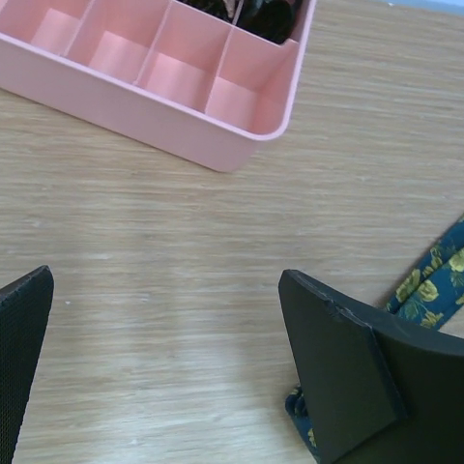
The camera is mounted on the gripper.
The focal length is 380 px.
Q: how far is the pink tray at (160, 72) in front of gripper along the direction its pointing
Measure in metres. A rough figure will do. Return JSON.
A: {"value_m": 0.29}
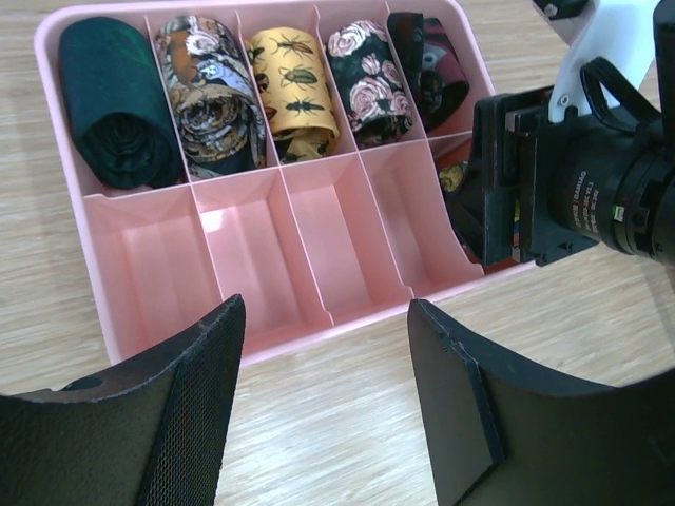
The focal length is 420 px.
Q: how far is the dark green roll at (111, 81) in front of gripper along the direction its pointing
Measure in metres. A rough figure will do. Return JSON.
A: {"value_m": 0.14}
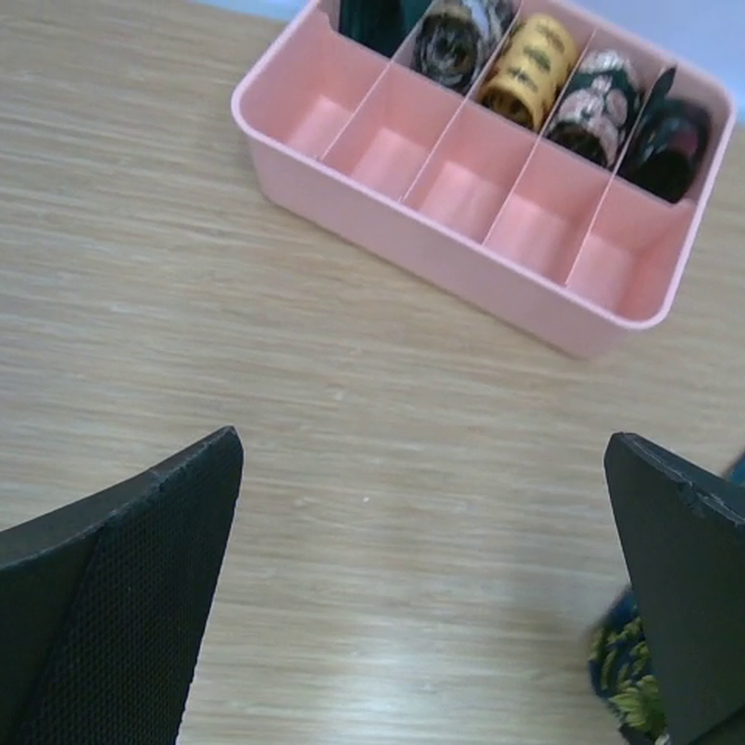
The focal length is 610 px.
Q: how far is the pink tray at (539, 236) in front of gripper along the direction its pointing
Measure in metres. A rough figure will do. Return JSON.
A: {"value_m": 0.31}
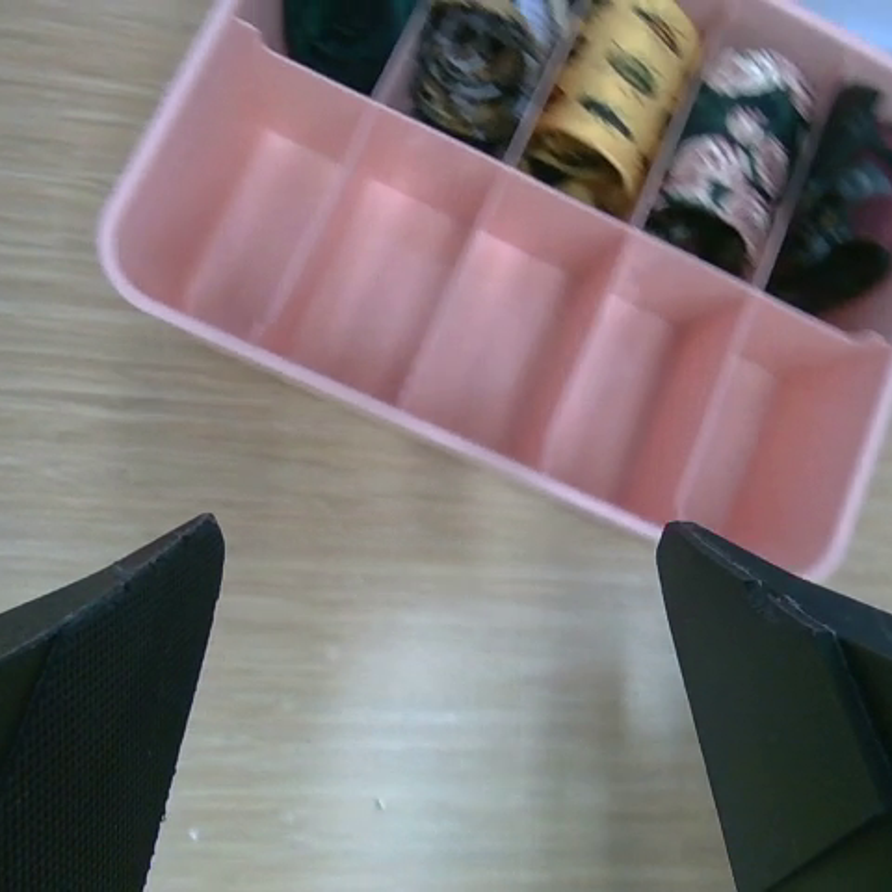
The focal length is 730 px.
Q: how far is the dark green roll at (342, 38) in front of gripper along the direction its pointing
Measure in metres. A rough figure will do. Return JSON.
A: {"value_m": 0.25}
